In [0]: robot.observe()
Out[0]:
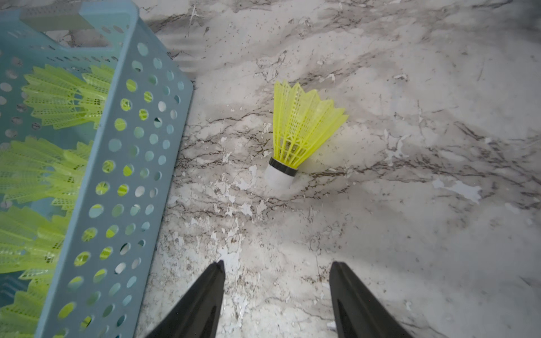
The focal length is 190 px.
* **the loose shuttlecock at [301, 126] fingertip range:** 0.091m
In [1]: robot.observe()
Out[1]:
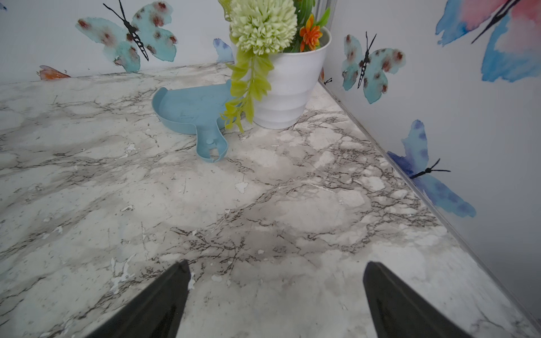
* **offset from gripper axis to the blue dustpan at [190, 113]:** Left: 0.133m; up: 0.024m
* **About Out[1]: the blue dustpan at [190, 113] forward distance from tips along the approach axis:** 0.247m
